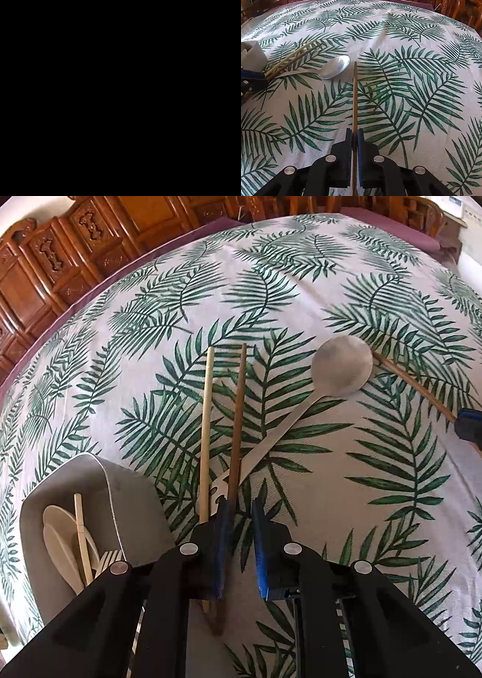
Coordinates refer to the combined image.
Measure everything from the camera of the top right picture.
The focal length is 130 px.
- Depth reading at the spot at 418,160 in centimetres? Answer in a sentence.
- It's roughly 11.5 centimeters from the lens.
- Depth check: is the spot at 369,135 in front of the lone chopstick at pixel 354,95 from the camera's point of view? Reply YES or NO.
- YES
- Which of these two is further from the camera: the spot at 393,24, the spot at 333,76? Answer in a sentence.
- I'd go with the spot at 393,24.
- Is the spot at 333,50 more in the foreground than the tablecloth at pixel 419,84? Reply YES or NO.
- NO
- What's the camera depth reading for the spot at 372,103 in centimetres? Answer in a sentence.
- That's 15.4 centimeters.
